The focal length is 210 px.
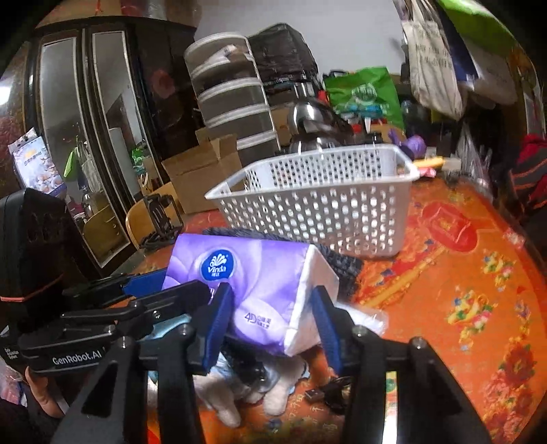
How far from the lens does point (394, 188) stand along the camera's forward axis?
7.64 inches

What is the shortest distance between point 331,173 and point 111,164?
89.8cm

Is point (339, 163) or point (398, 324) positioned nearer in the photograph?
point (398, 324)

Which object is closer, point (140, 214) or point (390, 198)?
point (390, 198)

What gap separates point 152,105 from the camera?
810 millimetres

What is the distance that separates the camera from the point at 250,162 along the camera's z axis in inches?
26.05

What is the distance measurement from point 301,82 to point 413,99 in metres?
0.599

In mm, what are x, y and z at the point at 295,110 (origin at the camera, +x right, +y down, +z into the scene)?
(56, -292, 430)

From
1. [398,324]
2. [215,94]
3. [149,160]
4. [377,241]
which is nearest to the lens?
[398,324]

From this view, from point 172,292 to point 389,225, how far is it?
23.7 cm

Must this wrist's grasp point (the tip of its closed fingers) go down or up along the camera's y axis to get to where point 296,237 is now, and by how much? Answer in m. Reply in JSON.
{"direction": "up", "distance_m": 0.033}

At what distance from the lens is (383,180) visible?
191 mm

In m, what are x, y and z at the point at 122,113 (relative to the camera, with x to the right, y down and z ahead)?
(-1.803, -1.470, 1.738)

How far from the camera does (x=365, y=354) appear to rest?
0.192 ft

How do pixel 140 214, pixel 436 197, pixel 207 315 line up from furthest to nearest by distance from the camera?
1. pixel 140 214
2. pixel 436 197
3. pixel 207 315

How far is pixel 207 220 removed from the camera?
0.560 meters

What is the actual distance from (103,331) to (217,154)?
1.688ft

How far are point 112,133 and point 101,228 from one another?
64.3 centimetres

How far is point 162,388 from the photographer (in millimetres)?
44

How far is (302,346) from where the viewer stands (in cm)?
10.8

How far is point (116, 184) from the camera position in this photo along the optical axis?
0.732 metres

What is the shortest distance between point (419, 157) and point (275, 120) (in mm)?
711

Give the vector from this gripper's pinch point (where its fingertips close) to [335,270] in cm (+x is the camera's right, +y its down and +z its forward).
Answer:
(5.8, -0.3, 5.8)

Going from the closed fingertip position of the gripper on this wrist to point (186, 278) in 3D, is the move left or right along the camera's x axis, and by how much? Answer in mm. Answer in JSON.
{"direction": "left", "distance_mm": 64}

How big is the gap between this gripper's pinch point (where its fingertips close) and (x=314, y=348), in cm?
10.8

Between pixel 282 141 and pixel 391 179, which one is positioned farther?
pixel 282 141

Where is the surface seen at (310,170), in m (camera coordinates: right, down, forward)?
(0.081, -0.134, 0.420)
